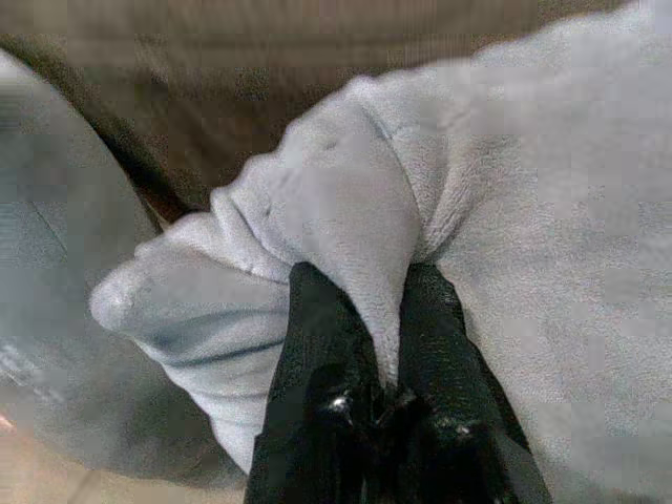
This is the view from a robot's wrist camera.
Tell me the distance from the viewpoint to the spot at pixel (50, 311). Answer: Somewhere near 8.2 in.
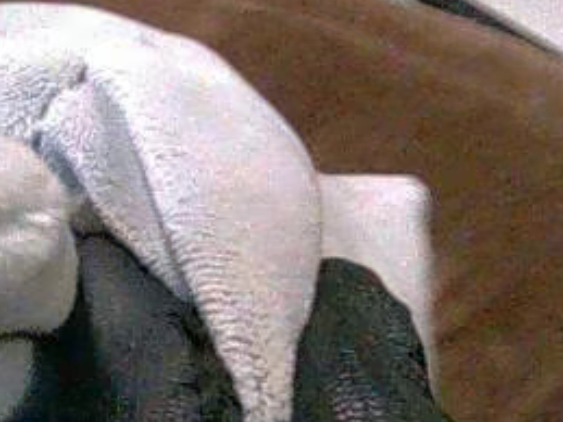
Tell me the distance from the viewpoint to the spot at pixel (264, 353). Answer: Somewhere near 2.7 in.
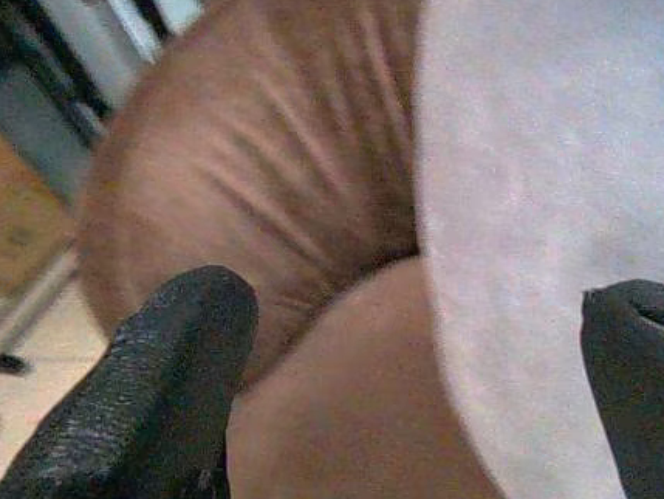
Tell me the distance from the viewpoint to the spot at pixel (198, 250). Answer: Somewhere near 26.3 in.
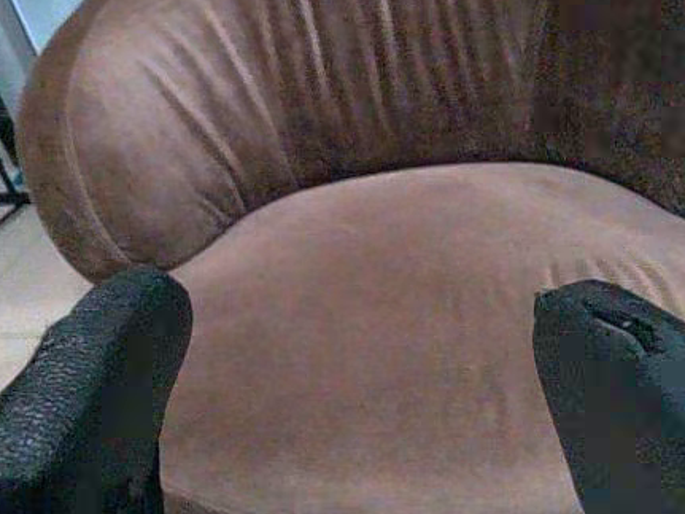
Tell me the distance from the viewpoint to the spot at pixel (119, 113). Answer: Somewhere near 28.9 in.
